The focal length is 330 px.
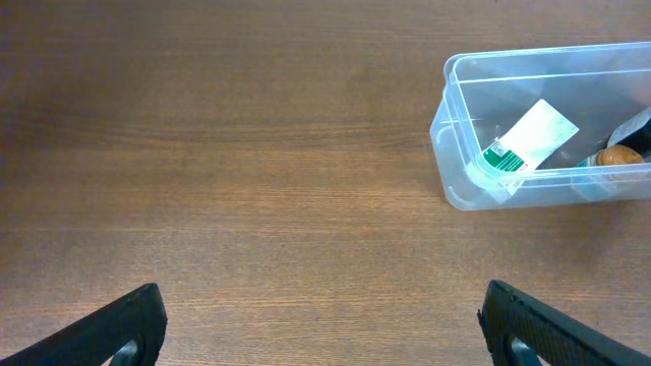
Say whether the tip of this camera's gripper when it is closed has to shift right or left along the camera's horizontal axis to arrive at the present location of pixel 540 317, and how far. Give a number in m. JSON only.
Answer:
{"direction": "right", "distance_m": 0.048}

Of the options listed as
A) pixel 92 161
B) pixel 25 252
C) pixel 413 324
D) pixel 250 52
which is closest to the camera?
pixel 413 324

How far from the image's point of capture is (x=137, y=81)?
0.419 metres

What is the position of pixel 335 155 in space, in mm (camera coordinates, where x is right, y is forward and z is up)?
(10, 374, 32)

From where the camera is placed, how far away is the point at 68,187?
1.162ft

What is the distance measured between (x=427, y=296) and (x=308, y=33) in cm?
37.0

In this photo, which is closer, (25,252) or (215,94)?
(25,252)

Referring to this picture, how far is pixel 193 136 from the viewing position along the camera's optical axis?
384 millimetres

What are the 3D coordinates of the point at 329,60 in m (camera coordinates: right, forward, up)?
(0.004, 0.436, 0.163)

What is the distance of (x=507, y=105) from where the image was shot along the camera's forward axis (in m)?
0.377

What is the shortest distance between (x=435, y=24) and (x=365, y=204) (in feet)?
0.982

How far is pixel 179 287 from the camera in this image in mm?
310

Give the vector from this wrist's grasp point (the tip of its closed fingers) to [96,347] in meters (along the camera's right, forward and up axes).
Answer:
(-0.047, -0.027, 0.000)

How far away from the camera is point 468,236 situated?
33.4 centimetres

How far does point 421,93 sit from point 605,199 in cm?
23.0

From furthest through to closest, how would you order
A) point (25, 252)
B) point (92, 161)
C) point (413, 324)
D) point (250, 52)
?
point (250, 52) > point (92, 161) > point (25, 252) > point (413, 324)

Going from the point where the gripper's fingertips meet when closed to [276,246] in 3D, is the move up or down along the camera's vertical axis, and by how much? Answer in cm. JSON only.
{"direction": "down", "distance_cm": 2.8}

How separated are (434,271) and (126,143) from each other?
36.5cm

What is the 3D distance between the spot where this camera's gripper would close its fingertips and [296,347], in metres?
0.224

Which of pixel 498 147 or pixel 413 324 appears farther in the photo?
pixel 498 147

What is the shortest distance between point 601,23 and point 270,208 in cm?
53.9

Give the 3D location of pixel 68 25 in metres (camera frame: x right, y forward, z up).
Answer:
(-0.365, 0.463, 0.224)

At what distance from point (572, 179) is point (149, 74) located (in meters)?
0.482

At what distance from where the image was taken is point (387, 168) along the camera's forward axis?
1.204ft

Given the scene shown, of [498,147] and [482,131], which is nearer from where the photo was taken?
[498,147]

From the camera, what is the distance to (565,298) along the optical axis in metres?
0.308

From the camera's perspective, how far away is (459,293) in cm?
31.0
